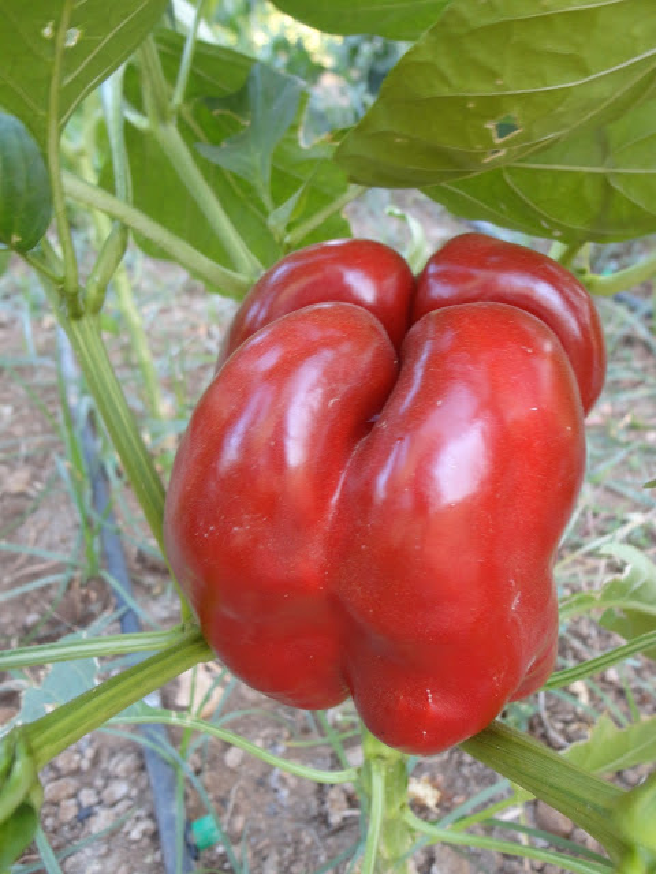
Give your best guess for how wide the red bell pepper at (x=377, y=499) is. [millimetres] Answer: Probably around 82 millimetres.
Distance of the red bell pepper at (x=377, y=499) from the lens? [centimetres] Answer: The depth is 24 centimetres.
